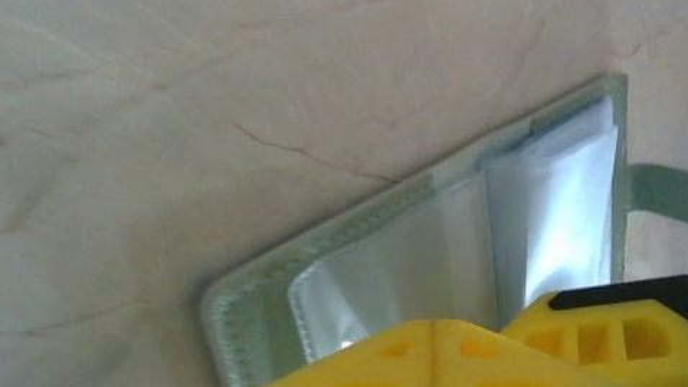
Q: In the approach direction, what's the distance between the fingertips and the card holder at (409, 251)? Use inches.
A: 1.7 inches
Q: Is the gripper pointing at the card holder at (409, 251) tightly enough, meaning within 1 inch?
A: Yes
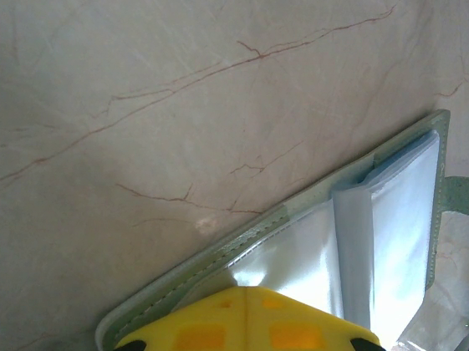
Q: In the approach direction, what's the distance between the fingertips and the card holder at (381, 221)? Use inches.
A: 1.1 inches
